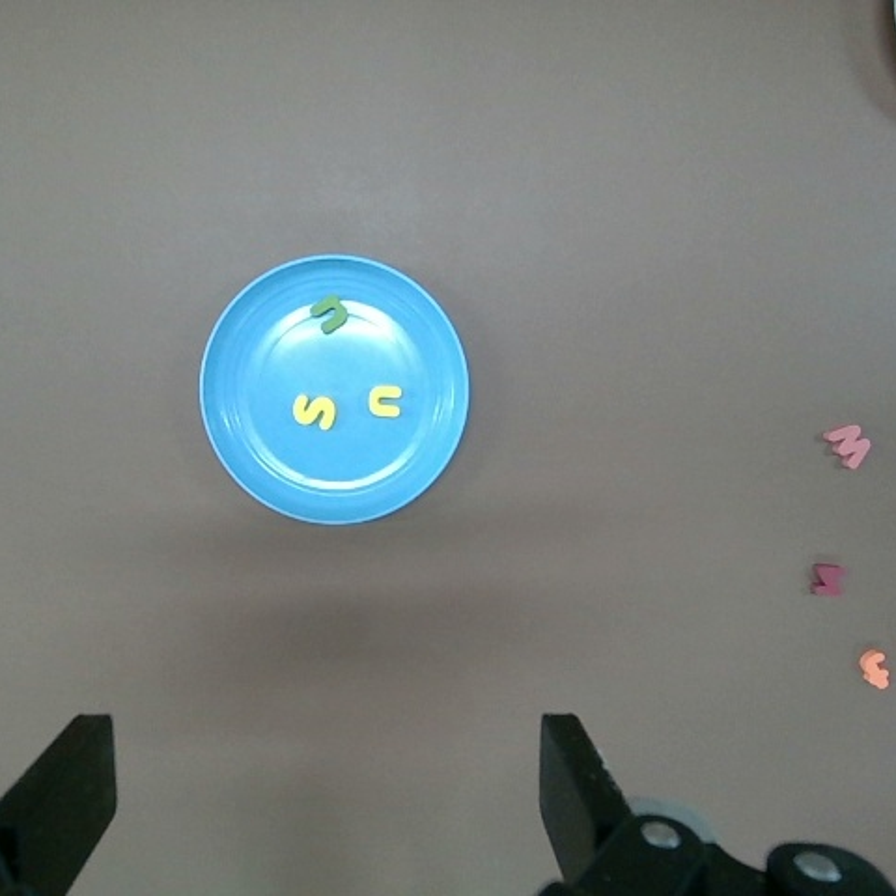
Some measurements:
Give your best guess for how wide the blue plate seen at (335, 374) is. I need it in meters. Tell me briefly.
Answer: The width of the blue plate seen at (335, 374) is 0.197 m.
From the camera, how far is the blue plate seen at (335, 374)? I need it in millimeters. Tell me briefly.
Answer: Looking through the camera, the blue plate seen at (335, 374) is about 547 mm away.
